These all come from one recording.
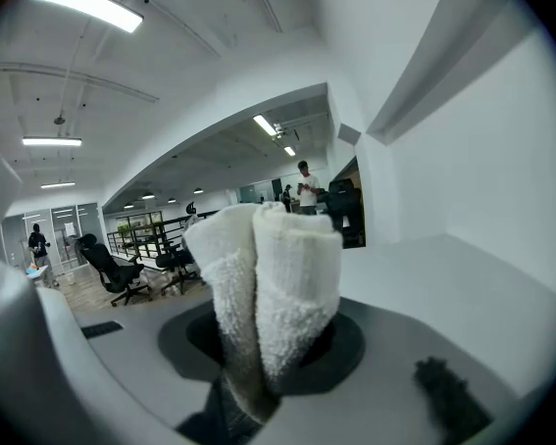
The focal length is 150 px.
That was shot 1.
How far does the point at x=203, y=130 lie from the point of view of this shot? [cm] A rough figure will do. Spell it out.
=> One hundred sixty-five centimetres
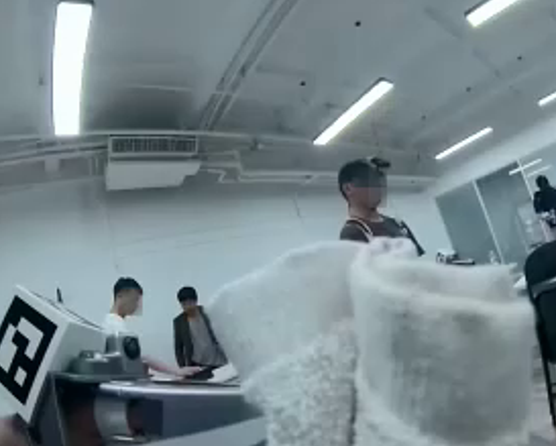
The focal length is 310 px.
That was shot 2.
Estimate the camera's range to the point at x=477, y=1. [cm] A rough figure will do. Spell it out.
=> Two hundred seventy centimetres
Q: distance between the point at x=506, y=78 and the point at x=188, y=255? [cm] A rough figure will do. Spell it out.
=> Five hundred seventy-nine centimetres
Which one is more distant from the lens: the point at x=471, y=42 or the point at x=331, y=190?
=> The point at x=331, y=190
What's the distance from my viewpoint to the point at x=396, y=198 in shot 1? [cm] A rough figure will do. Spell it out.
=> One hundred six centimetres
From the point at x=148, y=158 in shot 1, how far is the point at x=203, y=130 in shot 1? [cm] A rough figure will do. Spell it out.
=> One hundred fifty-six centimetres
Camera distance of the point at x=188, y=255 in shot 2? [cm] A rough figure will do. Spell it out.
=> Three hundred eighty centimetres
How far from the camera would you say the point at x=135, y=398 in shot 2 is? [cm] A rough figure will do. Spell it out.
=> Sixteen centimetres
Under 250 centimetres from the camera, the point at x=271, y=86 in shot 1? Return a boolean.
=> True
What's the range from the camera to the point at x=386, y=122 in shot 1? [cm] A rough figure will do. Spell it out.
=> Eighty-three centimetres
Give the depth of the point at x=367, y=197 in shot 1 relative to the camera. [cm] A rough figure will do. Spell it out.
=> One hundred thirty-four centimetres
